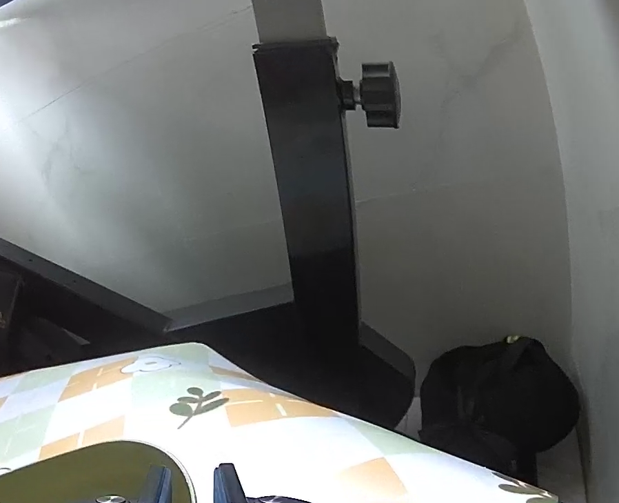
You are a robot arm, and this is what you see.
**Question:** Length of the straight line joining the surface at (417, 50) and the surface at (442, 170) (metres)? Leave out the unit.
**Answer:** 0.150

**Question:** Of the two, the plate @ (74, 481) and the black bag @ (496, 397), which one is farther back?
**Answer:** black bag

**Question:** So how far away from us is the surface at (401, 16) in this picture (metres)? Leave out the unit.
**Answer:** 0.562

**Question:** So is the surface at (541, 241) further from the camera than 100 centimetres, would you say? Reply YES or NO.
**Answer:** NO.

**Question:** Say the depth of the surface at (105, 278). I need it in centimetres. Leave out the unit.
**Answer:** 85.3

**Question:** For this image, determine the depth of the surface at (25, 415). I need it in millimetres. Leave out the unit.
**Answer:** 265

